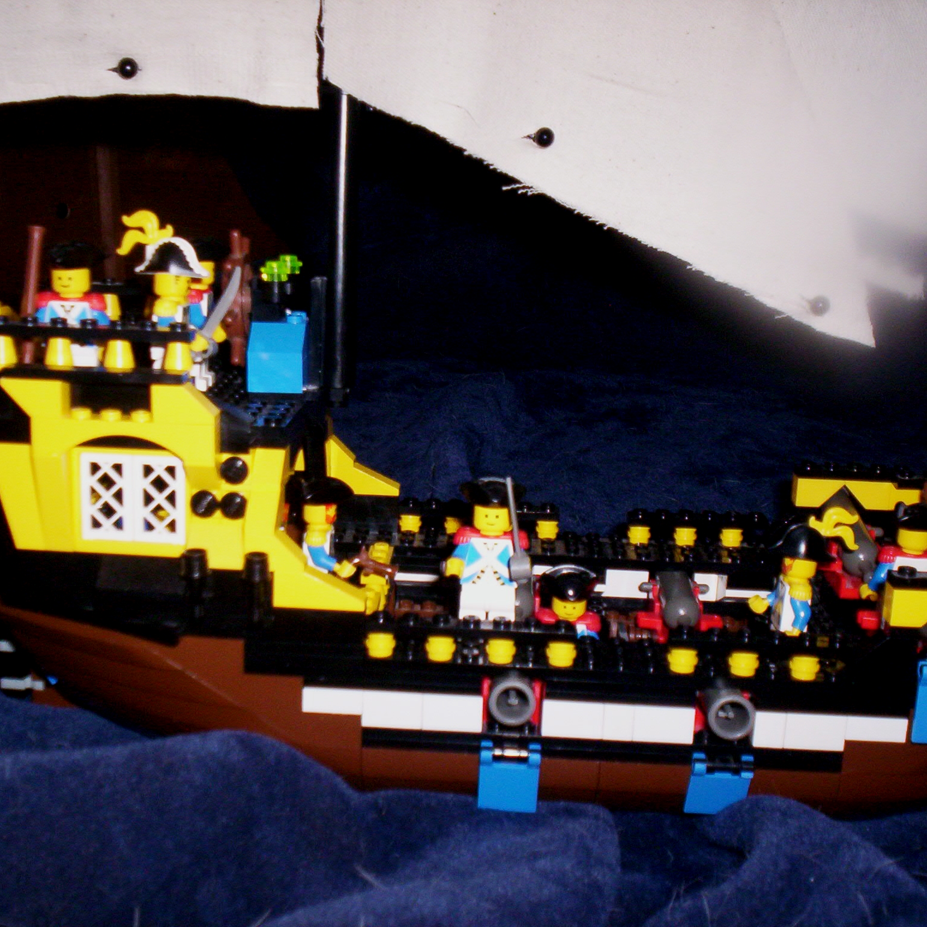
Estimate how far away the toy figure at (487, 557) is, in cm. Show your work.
Edges: (490, 476), (489, 620)
Actual size ≈ 4.1 cm
Size in the image = √((490 - 489)² + (620 - 476)²) = 144 px
Focal length ≈ 1330 px
Depth = focal length · actual size / size in the image = 1330 · 4.1 / 144 = 37.9 cm
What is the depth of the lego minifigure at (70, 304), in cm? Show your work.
Edges: (75, 241), (76, 366)
Actual size ≈ 3.4 cm
Size in the image = √((76 - 75)² + (366 - 241)²) = 125 px
Depth = focal length · actual size / size in the image = 1330 · 3.4 / 125 = 36.2 cm
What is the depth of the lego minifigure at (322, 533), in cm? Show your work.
Edges: (326, 477), (329, 573)
Actual size ≈ 3.1 cm
Size in the image = √((329 - 326)² + (573 - 477)²) = 96 px
Depth = focal length · actual size / size in the image = 1330 · 3.1 / 96 = 42.9 cm
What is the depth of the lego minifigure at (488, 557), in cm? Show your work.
Edges: (487, 477), (490, 620)
Actual size ≈ 4.1 cm
Size in the image = √((490 - 487)² + (620 - 477)²) = 143 px
Depth = focal length · actual size / size in the image = 1330 · 4.1 / 143 = 38.1 cm
